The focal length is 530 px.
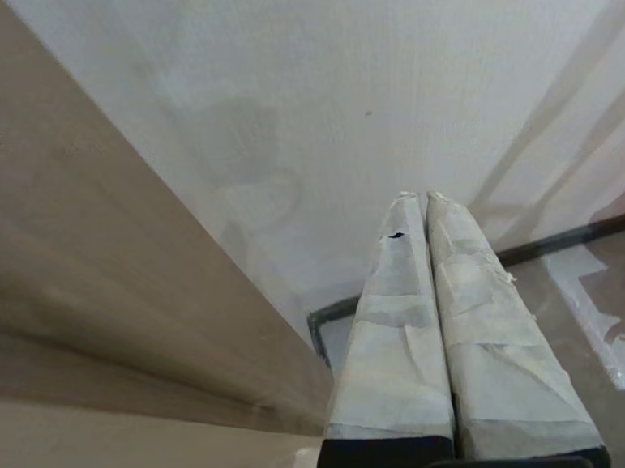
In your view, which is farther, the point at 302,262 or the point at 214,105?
the point at 302,262

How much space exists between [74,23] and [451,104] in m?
0.22

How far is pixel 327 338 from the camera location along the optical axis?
0.73 metres

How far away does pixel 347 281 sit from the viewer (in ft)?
2.06

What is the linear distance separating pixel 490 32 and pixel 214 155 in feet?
0.59

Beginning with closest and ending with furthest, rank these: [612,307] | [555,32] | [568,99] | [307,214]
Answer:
[555,32], [568,99], [307,214], [612,307]

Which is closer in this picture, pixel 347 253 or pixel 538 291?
pixel 347 253

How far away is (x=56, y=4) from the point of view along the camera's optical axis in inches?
8.69

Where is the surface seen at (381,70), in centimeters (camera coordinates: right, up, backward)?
(4.0, 9.3, -30.0)

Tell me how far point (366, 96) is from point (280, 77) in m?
0.06

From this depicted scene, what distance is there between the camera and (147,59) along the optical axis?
0.26m

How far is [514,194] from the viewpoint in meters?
0.52

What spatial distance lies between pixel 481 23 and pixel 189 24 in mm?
154

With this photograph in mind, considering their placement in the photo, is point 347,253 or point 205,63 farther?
point 347,253

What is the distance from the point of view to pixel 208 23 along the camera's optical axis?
0.25 m

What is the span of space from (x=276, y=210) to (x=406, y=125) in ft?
0.41

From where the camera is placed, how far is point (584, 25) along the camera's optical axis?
302 millimetres

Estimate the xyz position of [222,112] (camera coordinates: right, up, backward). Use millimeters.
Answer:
(-49, 68, -302)

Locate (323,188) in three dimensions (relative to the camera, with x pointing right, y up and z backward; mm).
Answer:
(10, 35, -410)

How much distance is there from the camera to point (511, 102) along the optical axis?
362 millimetres

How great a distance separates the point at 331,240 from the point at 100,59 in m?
0.29

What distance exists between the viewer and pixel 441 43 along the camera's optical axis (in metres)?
0.29

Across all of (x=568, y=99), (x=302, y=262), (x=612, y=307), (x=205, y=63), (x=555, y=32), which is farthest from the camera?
(x=612, y=307)
